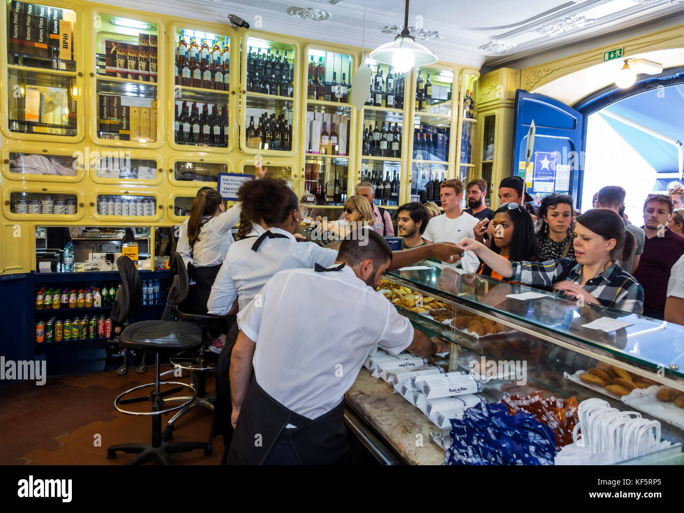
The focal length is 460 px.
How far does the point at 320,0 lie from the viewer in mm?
4261

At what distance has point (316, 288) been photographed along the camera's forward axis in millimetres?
1415

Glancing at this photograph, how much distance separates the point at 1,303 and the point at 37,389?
0.76 meters

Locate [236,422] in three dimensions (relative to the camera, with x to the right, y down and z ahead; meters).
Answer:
(-0.40, 0.64, 1.78)

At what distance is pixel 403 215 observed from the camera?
144 inches

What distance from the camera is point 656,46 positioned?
14.0 ft

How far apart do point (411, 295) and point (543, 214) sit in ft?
5.34

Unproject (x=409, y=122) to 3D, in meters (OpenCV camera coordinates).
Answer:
(0.76, -1.51, 5.22)

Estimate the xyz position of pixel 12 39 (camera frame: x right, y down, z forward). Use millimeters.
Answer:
(-2704, -1778, 3792)

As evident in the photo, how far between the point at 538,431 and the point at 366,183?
371cm

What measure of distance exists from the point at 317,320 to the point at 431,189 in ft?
14.8

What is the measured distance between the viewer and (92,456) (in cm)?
282

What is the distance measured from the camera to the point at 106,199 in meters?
4.18

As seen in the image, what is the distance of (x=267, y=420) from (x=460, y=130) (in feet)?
15.7

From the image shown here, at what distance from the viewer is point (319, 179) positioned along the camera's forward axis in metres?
5.14

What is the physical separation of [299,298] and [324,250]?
963 millimetres

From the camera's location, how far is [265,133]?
15.7 feet

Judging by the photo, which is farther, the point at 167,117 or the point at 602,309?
the point at 167,117

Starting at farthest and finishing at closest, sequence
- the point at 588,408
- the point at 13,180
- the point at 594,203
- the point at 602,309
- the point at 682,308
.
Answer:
the point at 594,203
the point at 13,180
the point at 682,308
the point at 602,309
the point at 588,408

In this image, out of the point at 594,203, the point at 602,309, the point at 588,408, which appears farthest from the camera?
the point at 594,203

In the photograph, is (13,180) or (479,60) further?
(479,60)

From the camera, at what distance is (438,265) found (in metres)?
2.66
